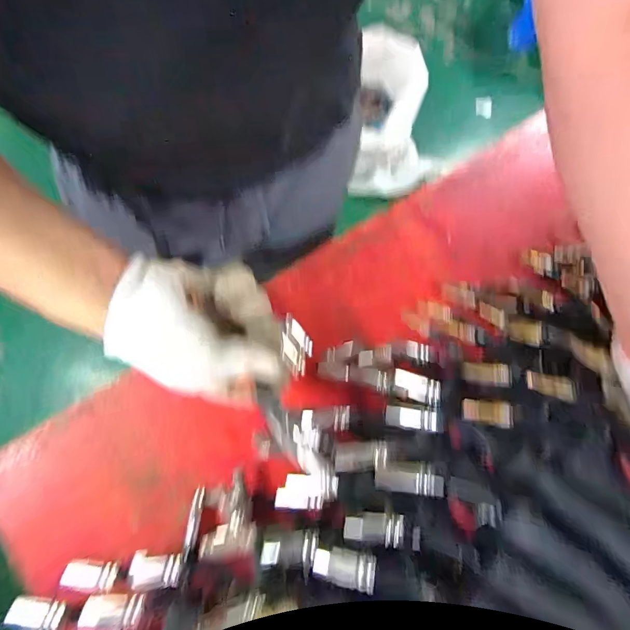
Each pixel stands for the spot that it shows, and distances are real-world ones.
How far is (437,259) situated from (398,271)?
5.8 cm

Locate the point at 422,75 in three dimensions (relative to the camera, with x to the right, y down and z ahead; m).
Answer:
(0.362, -0.808, 1.357)

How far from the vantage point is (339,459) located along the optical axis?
0.432 m

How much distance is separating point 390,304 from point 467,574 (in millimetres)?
315

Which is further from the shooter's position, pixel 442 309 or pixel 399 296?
pixel 399 296

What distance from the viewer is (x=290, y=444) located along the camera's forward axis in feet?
1.562

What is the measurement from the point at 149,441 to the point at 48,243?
0.933 ft

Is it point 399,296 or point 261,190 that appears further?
point 399,296

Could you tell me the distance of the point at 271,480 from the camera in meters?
0.460

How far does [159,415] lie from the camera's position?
485 millimetres

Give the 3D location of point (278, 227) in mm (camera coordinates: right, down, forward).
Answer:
(-48, -116, 530)

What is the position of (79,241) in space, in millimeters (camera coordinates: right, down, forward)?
(-166, -52, 284)

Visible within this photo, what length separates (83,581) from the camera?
16.68 inches

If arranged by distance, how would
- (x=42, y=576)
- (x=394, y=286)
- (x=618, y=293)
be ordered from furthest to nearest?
(x=394, y=286) → (x=42, y=576) → (x=618, y=293)

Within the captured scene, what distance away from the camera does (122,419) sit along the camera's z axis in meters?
0.482

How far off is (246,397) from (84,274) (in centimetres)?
14.9

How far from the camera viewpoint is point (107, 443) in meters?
0.475

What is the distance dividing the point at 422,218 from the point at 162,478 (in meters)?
0.505

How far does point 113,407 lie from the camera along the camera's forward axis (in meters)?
0.482

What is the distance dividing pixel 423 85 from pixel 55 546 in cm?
153.2

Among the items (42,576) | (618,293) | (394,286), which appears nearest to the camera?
(618,293)

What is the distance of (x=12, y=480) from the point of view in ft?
1.474

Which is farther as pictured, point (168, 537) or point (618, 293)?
point (168, 537)
